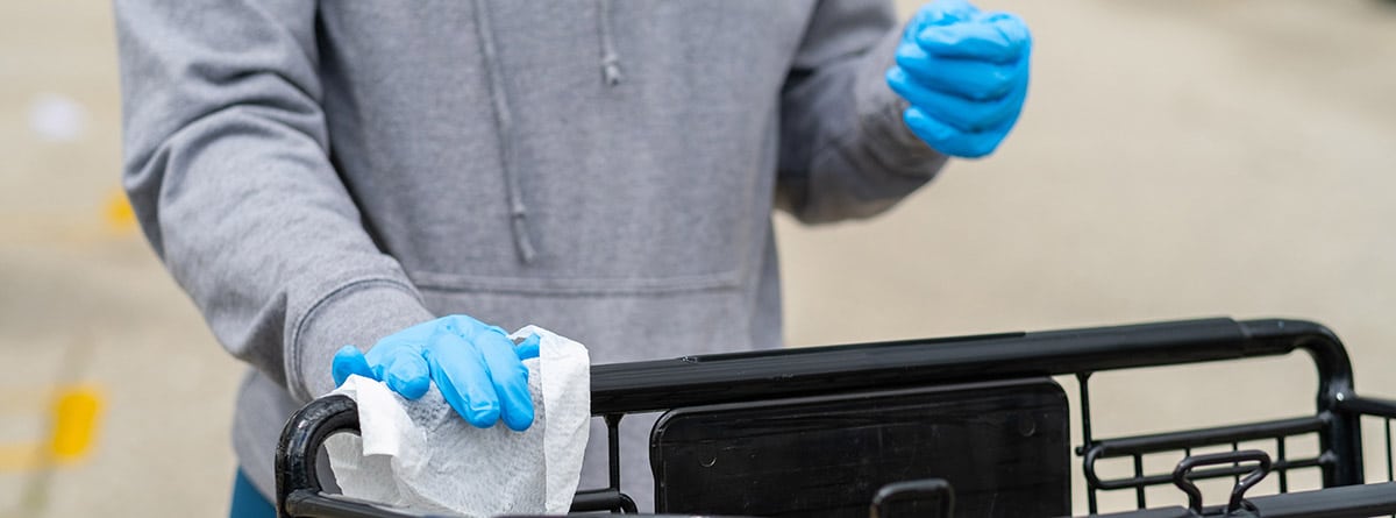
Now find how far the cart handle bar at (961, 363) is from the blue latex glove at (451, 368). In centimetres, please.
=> 31 centimetres
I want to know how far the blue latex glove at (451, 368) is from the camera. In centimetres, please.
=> 124 centimetres
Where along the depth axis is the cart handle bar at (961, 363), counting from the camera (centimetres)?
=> 137 centimetres
